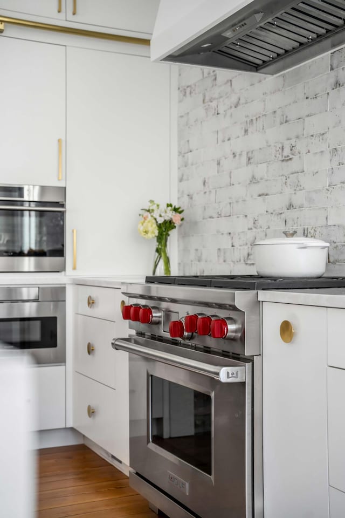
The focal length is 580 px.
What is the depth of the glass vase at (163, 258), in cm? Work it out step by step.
Edge pixels: (165, 237), (165, 275)
Physical size: about 20.2 cm
Size in pixels = 275 - 237 = 38 px
Depth = focal length * physical size / size in pixels = 580 * 20.2 / 38 = 308.3 cm
